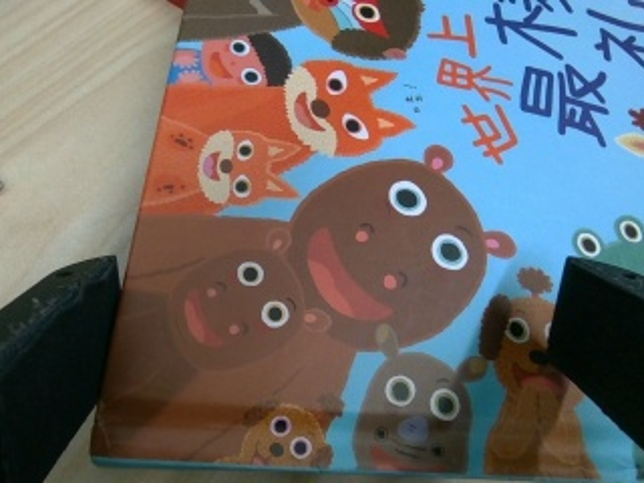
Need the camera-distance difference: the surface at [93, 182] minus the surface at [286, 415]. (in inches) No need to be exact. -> 2
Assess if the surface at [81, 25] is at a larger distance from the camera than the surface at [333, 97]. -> Yes
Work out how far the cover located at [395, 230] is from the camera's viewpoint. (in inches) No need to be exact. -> 4
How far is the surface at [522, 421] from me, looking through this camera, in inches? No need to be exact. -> 3
